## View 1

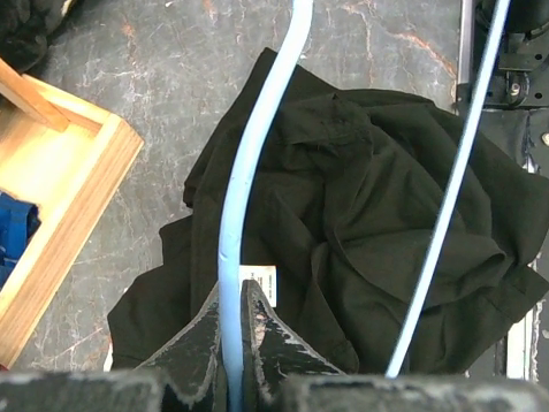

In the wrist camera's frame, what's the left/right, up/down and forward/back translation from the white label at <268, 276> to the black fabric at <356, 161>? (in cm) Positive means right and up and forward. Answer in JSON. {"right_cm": 6.0, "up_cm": 8.2, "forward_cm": -2.1}
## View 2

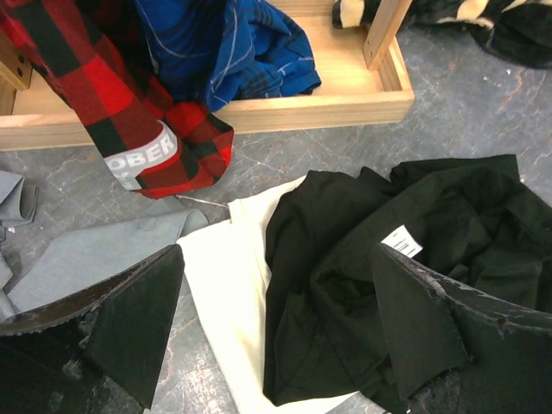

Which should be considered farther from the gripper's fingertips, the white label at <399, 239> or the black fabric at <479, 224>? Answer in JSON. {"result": "black fabric"}
